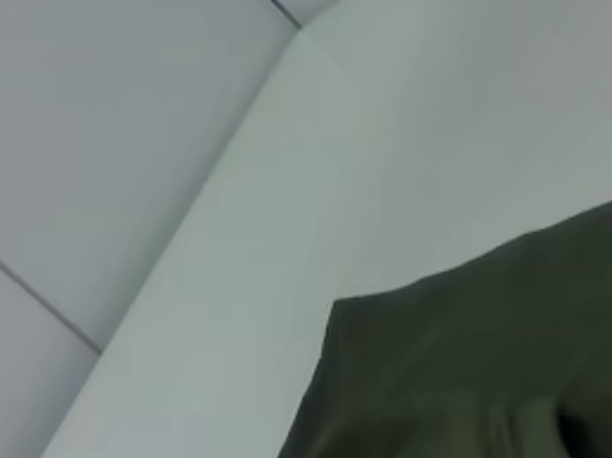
The range from the camera to pixel (577, 388) is twenty-three inches.
The range from the camera to pixel (483, 149) is thirty-three inches.
The range from the camera to pixel (365, 362) is twenty-nine inches.
The range from the camera to pixel (518, 237) is twenty-eight inches.
The range from the camera to pixel (128, 123) is fifty inches.
